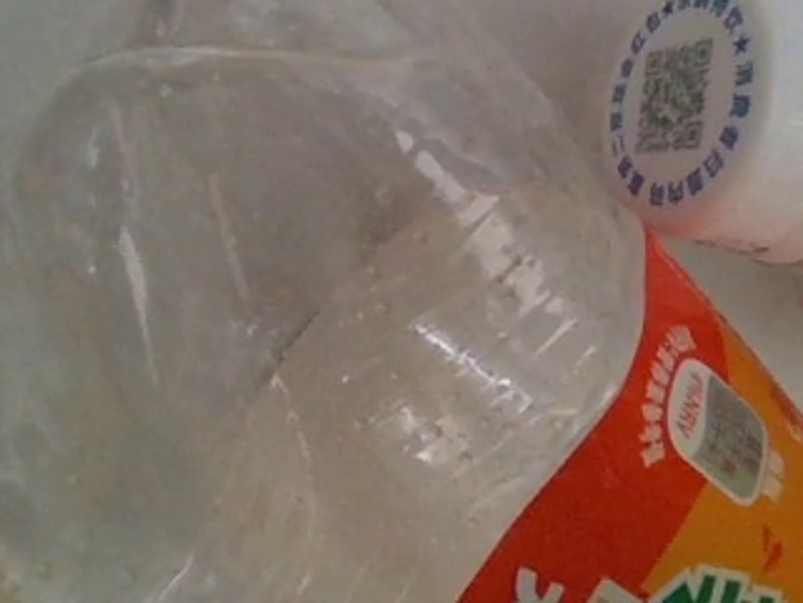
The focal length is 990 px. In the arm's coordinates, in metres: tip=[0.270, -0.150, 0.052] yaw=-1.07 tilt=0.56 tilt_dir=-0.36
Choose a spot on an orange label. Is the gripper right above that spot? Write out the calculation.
Orange label: at (691, 596)
Spot straight below the gripper: (450, 522)
Error right in the picture ~ 0.012 m
Error up in the picture ~ 0.000 m
Picture right, in the arm's axes = (cos(yaw), sin(yaw)) = (cos(-1.07), sin(-1.07)) = (0.480, -0.877)
Picture up, in the arm's axes = (-sin(yaw), cos(yaw)) = (0.877, 0.480)
Move = error right * picture right + error up * picture up = 0.012 * (0.480, -0.877) + 0.000 * (0.877, 0.480) = (0.006, -0.011) m
Goal = tip + move = (0.270, -0.150) + (0.006, -0.011) = (0.276, -0.161) m
Length of the move = sqrt(0.006**2 + (-0.011)**2) = 0.013 m
Lined up (within 0.02 m)? 0.013 < 0.02, so yes
